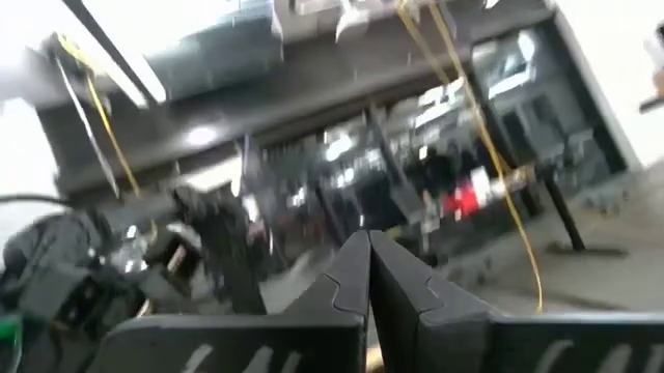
Input: From the camera's point of view, how much farther is the spot at pixel [407, 130] than the spot at pixel [467, 214]?
Output: Approx. 98 cm
Input: From the camera, how far is the spot at pixel [349, 184]?
Output: Approx. 337 cm
Input: Now find how far the spot at pixel [34, 284] is from the spot at pixel [467, 214].
Output: Approx. 254 cm
Input: Am I right that the spot at pixel [384, 214] is closer to the camera than the spot at pixel [34, 284], or not?
Output: No
